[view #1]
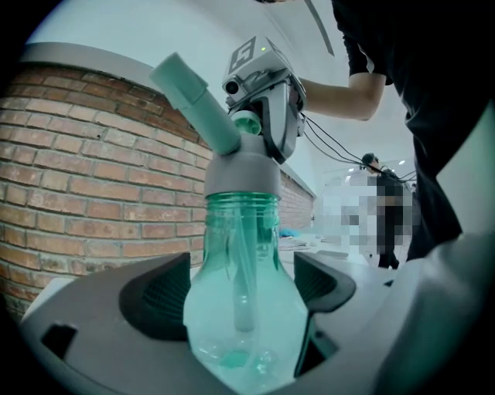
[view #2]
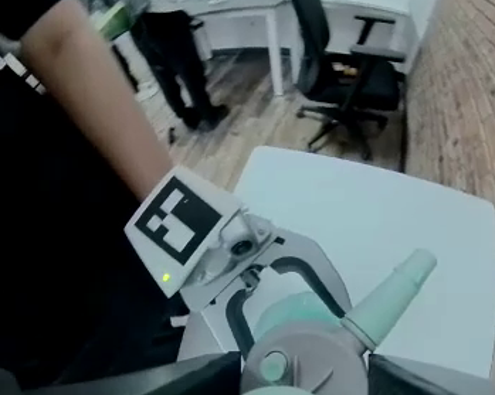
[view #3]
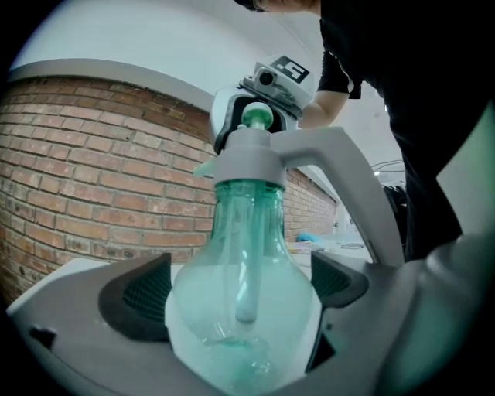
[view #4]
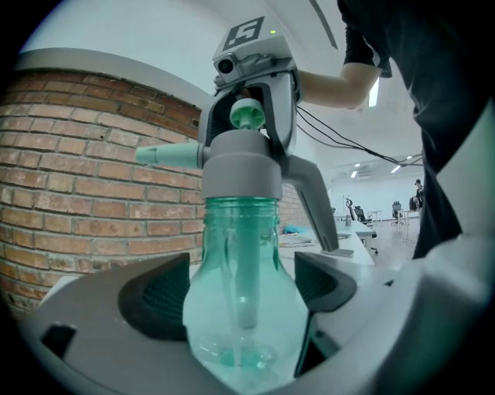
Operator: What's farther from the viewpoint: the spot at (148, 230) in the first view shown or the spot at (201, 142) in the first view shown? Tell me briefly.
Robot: Farther: the spot at (201, 142) in the first view shown
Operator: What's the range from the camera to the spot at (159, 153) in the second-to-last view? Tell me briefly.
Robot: Looks like 37.1 centimeters.
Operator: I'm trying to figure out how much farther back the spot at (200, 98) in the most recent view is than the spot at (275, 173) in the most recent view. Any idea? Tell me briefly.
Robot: The gap is 29.9 centimeters.
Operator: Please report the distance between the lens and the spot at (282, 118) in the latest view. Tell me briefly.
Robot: 7.6 centimeters.
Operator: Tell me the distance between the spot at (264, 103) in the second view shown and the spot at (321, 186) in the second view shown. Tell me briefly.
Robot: About 158.4 centimeters apart.
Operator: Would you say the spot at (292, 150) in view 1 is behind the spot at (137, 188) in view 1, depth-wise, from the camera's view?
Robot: No
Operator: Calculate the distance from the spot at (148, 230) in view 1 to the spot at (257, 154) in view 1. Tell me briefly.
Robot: Roughly 41.9 centimeters in a straight line.
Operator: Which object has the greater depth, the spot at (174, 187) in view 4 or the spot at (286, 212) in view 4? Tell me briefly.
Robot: The spot at (286, 212) in view 4 is farther.
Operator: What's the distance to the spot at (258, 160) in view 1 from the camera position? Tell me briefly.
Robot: It's roughly 8.0 centimeters from the lens.
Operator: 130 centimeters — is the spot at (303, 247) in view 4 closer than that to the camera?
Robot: Yes
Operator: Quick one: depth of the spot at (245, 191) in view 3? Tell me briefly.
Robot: Roughly 9.3 centimeters from the viewpoint.
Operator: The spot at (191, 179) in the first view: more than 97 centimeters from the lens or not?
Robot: No
